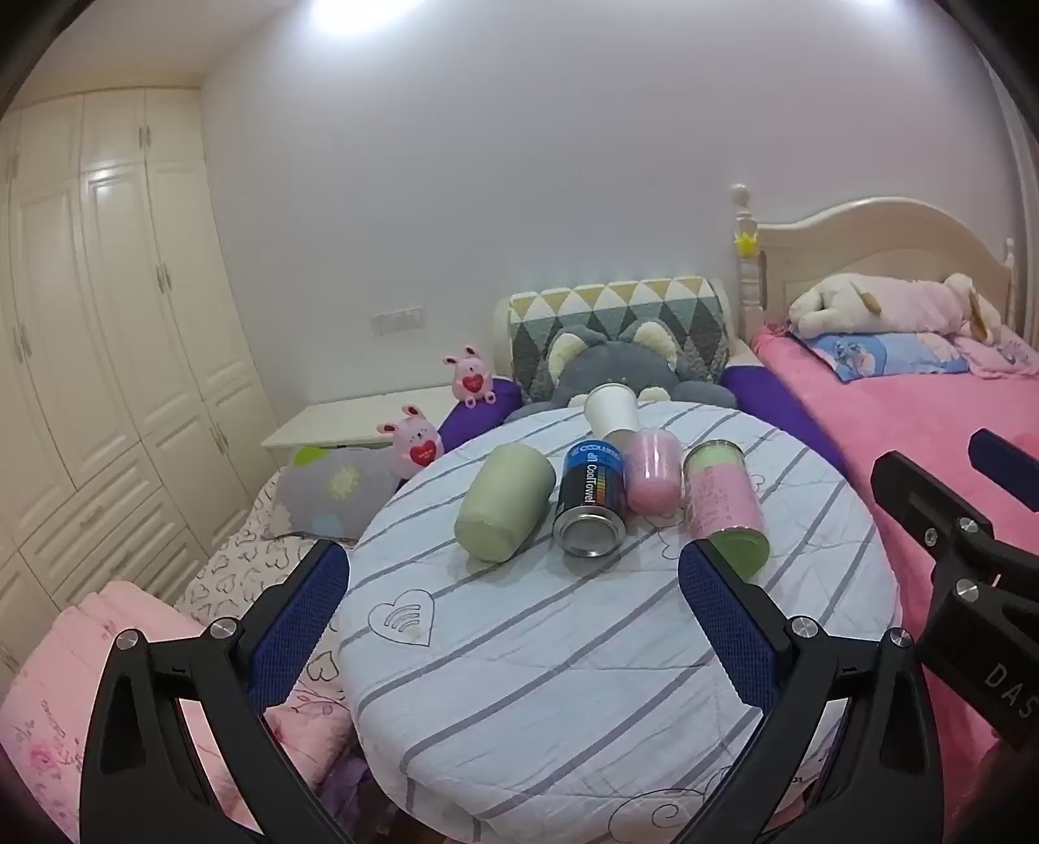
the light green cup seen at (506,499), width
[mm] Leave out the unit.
70
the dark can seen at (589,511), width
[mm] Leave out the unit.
59
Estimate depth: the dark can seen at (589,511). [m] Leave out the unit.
0.317
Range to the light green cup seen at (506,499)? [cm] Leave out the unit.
35.2
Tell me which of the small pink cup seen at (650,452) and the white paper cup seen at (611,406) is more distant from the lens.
white paper cup
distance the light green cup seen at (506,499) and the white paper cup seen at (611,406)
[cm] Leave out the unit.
19.4
